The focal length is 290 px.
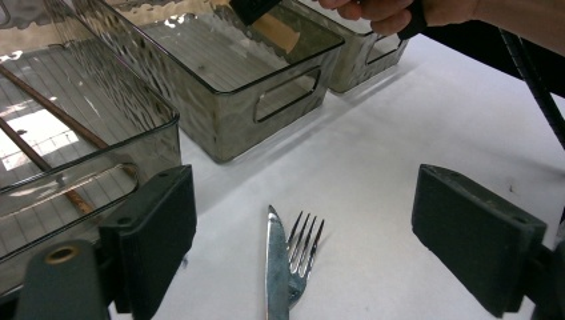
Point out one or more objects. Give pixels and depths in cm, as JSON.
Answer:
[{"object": "fork", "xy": [303, 243], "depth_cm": 21.6}, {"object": "knife", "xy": [277, 266], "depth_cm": 19.6}]

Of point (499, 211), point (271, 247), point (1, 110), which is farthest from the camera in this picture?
point (1, 110)

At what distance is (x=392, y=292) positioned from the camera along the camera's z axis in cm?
20.1

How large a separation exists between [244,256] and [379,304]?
9.7 cm

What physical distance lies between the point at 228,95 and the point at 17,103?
0.690 ft

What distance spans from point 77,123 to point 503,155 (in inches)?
17.06

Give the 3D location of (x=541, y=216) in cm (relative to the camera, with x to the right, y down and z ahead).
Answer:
(24.5, 5.3, 27.1)

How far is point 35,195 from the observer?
13.7cm

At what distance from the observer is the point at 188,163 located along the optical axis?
0.815ft

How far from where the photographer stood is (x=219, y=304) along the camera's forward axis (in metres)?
0.180

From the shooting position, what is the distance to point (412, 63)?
43.4 cm

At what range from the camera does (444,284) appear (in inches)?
8.31

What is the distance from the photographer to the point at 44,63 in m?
0.299

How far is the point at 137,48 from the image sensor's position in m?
0.250

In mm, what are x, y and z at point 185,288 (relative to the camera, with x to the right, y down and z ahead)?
(-61, 81, 183)

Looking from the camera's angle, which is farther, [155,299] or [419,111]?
[419,111]

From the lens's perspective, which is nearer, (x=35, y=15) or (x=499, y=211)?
(x=499, y=211)

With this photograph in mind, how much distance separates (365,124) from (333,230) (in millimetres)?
142
